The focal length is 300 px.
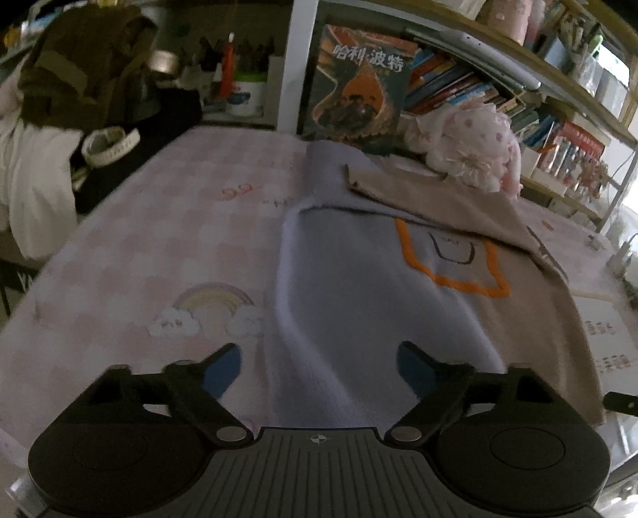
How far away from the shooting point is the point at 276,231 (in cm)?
29.6

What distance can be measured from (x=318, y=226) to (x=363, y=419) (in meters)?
0.200

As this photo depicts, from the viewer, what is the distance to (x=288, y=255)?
10.76 inches

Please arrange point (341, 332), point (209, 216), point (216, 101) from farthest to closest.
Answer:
point (216, 101), point (209, 216), point (341, 332)

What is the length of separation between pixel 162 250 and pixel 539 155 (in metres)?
0.773

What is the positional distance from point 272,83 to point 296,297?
1.628ft

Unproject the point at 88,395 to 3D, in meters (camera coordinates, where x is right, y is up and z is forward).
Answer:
(-0.068, -0.036, 0.062)

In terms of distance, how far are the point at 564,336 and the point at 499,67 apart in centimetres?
49.8

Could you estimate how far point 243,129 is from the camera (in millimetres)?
507

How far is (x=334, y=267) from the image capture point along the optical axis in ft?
0.887

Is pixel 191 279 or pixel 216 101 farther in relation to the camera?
pixel 216 101

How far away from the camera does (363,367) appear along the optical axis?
0.661 feet

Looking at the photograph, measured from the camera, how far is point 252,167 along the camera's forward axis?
393 mm

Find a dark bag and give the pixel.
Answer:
(79, 68)

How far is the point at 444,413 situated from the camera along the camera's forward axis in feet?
0.211

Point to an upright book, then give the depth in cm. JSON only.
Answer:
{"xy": [359, 88], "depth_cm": 43.7}

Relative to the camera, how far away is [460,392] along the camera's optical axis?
0.074 m

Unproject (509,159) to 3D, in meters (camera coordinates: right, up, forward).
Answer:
(0.351, 0.215, 0.443)
